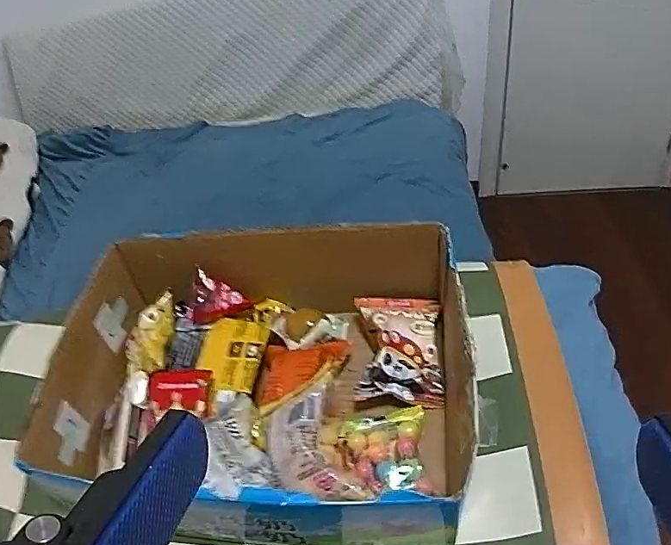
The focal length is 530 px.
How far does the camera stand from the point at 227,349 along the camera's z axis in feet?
1.49

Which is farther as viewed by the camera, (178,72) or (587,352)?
(178,72)

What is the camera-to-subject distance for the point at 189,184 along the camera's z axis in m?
1.37

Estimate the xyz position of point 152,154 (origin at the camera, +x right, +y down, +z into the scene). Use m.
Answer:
(-0.559, -0.346, 1.509)

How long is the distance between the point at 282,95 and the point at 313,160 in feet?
1.19

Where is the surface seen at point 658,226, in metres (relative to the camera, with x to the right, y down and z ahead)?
(1.206, -0.172, 1.734)

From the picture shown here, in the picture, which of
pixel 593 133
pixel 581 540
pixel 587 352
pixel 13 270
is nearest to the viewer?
pixel 581 540

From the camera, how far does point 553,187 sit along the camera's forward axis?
1.94 m

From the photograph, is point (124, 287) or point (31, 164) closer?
point (124, 287)

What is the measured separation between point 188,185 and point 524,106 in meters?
1.15

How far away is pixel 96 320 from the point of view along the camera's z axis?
1.487ft

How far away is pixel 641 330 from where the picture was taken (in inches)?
55.11

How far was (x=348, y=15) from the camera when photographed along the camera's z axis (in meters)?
1.46

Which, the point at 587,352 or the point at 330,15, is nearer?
the point at 587,352

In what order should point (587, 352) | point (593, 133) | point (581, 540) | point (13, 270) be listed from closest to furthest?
1. point (581, 540)
2. point (587, 352)
3. point (13, 270)
4. point (593, 133)

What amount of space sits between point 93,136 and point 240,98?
1.674 feet

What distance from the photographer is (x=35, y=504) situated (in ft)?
1.29

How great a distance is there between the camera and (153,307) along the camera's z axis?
18.50 inches

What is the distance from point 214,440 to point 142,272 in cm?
20.7

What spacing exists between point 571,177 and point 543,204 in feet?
0.58

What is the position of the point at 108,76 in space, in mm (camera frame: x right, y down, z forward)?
(-766, -627, 1552)

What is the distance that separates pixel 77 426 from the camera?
40.4 cm

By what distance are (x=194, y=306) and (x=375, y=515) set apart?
262mm
